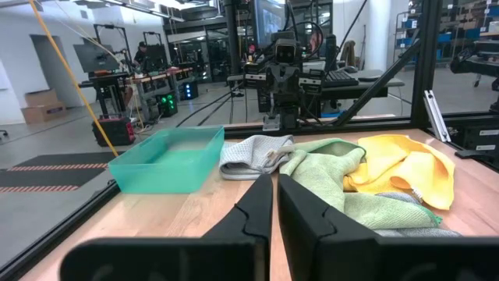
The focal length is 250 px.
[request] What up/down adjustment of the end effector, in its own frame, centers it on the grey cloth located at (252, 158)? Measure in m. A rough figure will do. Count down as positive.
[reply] 0.17
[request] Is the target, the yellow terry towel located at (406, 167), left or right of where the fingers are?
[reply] right
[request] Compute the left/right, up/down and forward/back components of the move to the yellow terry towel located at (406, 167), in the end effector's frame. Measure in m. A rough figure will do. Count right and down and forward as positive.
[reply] [0.25, 0.13, 0.29]
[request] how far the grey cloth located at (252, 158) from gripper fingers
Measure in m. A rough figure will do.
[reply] 0.45
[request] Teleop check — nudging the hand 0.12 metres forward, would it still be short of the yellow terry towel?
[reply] yes
